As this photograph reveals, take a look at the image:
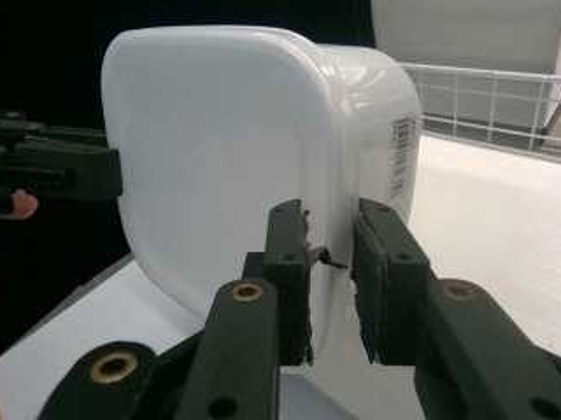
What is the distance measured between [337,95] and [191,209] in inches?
3.87

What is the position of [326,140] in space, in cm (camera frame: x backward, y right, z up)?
(-9.8, 1.2, 1.8)

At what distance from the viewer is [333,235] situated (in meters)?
0.106

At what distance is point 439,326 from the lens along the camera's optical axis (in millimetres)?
61

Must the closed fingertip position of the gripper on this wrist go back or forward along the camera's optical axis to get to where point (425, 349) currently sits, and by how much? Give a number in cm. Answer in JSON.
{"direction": "back", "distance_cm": 4.3}

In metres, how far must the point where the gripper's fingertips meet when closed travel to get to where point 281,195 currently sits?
0.025

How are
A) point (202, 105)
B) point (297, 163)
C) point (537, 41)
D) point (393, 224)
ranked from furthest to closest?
point (537, 41)
point (202, 105)
point (297, 163)
point (393, 224)

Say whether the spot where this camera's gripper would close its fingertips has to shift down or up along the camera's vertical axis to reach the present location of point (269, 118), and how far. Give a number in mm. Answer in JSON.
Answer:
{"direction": "up", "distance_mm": 35}

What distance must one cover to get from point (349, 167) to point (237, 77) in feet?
0.161

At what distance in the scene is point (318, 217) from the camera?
4.31 inches

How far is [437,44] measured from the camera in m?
1.537

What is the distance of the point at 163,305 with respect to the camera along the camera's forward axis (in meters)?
0.489

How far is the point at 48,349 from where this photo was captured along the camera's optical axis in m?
0.481

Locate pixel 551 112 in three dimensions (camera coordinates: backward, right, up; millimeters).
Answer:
(-1469, 1083, 389)

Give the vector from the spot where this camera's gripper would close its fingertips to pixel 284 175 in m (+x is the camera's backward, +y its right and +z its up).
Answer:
(-0.011, -0.012, 0.017)

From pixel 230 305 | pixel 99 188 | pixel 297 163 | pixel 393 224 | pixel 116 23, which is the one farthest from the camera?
pixel 116 23

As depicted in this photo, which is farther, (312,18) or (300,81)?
(312,18)

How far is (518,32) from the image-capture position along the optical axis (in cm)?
131.7

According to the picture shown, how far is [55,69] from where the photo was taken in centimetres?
96.2

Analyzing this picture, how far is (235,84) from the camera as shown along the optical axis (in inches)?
4.82

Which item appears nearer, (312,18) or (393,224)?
(393,224)

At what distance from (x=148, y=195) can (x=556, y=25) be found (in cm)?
156.7

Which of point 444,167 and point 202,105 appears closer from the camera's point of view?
point 202,105

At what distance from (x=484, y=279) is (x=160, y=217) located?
0.521 feet

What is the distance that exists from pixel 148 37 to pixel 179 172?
0.180 ft

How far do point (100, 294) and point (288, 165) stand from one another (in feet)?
1.643

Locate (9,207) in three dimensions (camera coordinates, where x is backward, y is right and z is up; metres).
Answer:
(-0.217, -0.151, 0.001)
